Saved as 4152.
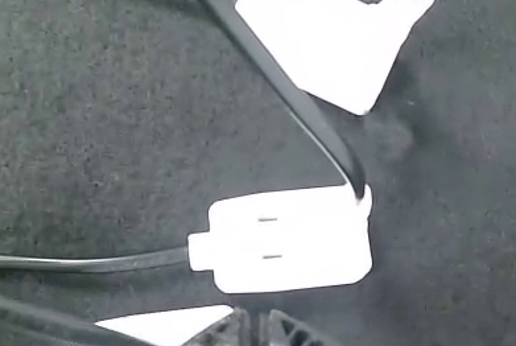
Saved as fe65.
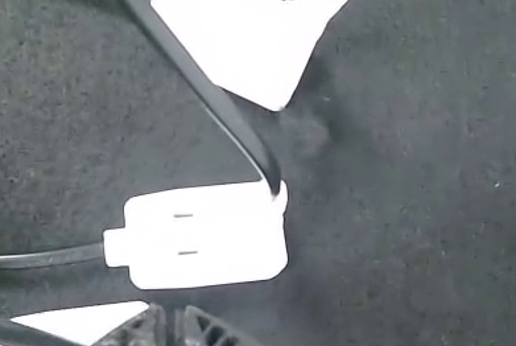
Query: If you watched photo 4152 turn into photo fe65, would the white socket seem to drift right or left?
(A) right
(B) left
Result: B
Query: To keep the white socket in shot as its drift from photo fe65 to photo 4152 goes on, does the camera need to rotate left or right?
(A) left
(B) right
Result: B
